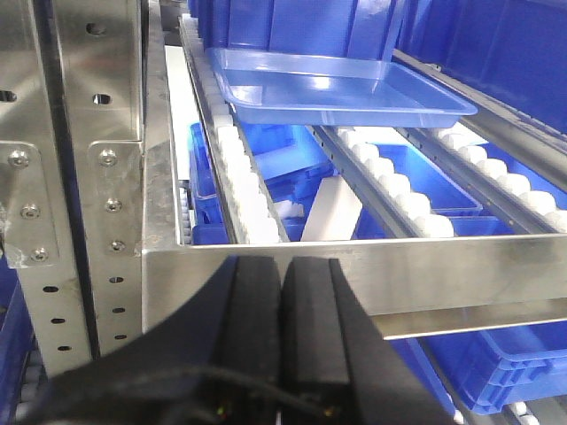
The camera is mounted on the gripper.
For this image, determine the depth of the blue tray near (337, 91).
62 cm.
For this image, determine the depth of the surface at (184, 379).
6 cm.
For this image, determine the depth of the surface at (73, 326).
43 cm.
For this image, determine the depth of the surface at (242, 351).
8 cm.
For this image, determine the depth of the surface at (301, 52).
71 cm.
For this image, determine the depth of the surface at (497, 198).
46 cm.
